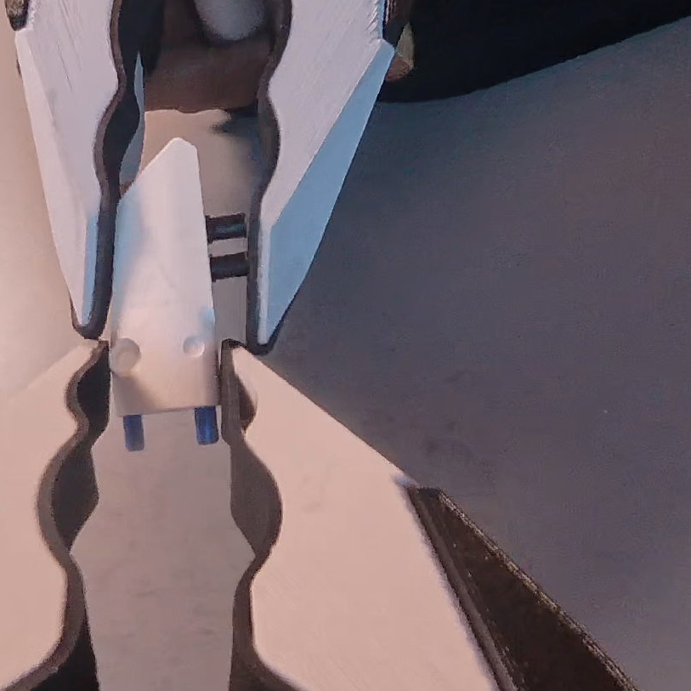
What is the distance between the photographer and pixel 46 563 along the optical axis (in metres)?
0.074

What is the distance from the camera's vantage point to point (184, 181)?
14.7 cm

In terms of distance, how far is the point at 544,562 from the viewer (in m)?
0.188

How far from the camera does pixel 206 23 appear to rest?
20.1 cm
